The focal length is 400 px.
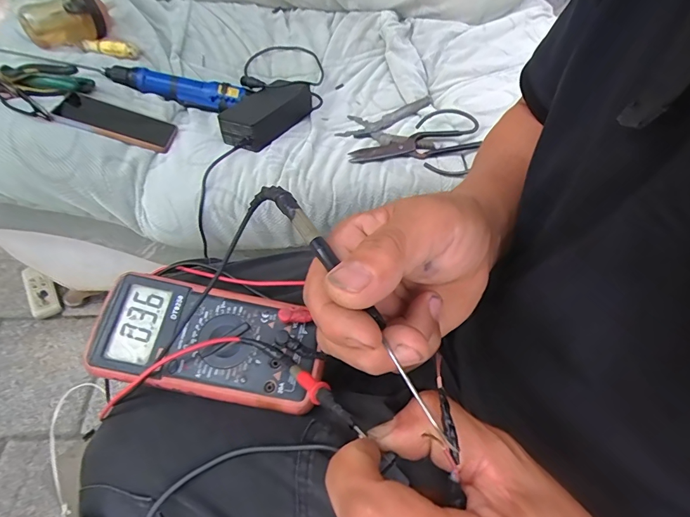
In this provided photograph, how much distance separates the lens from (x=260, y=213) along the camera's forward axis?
0.596 m

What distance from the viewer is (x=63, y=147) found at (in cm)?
55.1

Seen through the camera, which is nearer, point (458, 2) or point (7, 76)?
point (7, 76)

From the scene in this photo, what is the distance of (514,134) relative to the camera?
0.356m

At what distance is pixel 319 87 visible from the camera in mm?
770

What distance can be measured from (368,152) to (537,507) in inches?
21.21

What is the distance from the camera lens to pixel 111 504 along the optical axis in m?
0.291

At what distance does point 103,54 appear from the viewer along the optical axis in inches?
26.89

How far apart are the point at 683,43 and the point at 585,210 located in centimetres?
8.1

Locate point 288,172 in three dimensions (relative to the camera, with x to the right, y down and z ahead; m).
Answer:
(-0.084, -0.129, 0.602)

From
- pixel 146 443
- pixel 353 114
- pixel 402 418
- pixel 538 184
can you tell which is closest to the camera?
pixel 402 418

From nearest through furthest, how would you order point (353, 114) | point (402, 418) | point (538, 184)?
1. point (402, 418)
2. point (538, 184)
3. point (353, 114)

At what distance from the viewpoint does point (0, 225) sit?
627 mm

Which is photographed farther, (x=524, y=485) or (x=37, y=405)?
(x=37, y=405)

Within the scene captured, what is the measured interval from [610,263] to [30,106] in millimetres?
735

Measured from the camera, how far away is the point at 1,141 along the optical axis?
0.539 metres

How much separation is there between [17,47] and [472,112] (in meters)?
0.752

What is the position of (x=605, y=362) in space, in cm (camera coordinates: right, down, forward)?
(13.5, 5.4, 20.9)

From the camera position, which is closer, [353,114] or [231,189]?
[231,189]

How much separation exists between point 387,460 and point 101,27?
2.925 feet

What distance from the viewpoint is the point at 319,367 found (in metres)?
0.332

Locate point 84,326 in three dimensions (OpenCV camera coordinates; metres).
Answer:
(-0.555, 0.145, 0.855)

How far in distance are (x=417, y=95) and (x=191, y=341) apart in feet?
1.947
